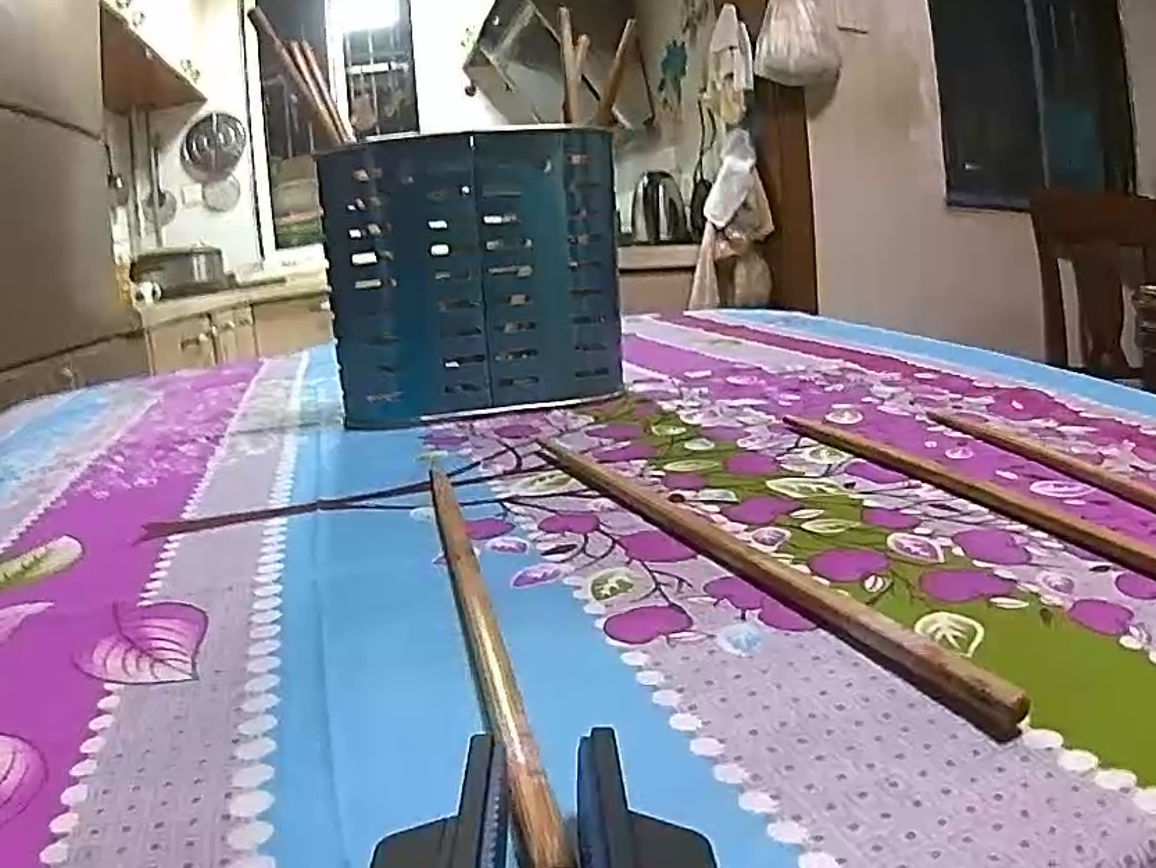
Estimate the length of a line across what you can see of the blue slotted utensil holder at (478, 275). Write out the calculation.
Actual size ~ 14.2 cm
Edge pixels: (329, 287), (618, 263)
Apparent size = sqrt((618 - 329)**2 + (287 - 263)**2) = 290 px
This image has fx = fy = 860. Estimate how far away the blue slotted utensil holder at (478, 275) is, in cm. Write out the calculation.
Distance = focal length * actual size / apparent size = 860 * 14.2 / 290 = 42.1 cm
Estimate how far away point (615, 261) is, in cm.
41.4
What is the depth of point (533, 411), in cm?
41.4
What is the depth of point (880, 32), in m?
1.466
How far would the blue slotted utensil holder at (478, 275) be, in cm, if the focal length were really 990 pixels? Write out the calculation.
Distance = focal length * actual size / apparent size = 990 * 14.2 / 290 = 48.5 cm
